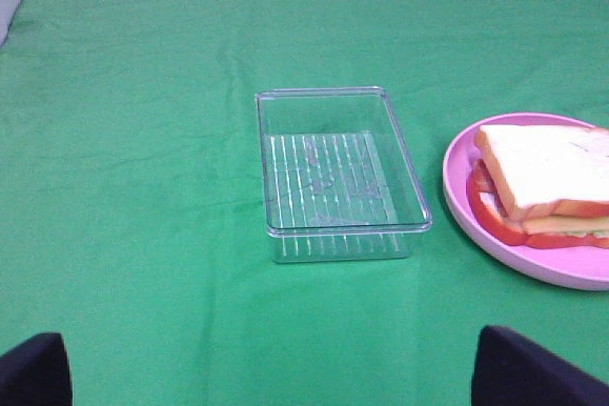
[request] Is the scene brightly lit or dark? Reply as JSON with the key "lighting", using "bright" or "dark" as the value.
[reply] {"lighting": "bright"}
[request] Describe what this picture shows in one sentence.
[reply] A clear rectangular container sits on a green cloth beside a pink plate holding a sandwich, with dark gripper tips visible at the lower corners.
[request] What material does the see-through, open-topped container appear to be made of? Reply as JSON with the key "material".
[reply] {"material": "clear plastic"}
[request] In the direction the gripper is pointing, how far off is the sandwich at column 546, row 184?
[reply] 32.2 centimeters in the pointing direction.
